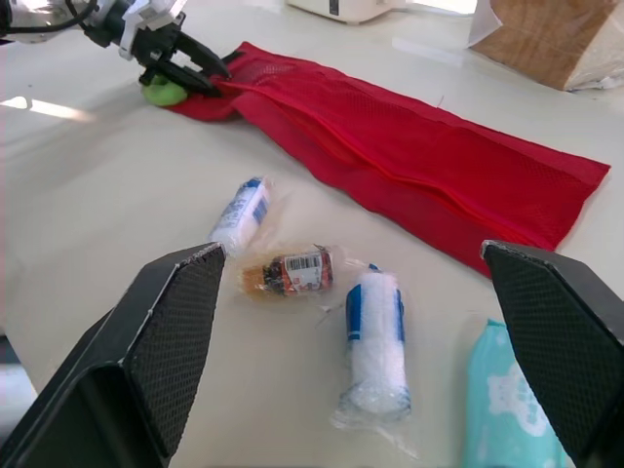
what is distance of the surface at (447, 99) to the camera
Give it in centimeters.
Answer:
44.1 centimeters
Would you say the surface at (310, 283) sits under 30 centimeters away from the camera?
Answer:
yes
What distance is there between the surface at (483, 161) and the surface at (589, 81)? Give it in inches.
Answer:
9.2 inches
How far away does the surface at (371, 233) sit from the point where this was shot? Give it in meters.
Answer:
0.296 meters
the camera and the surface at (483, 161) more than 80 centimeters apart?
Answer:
no
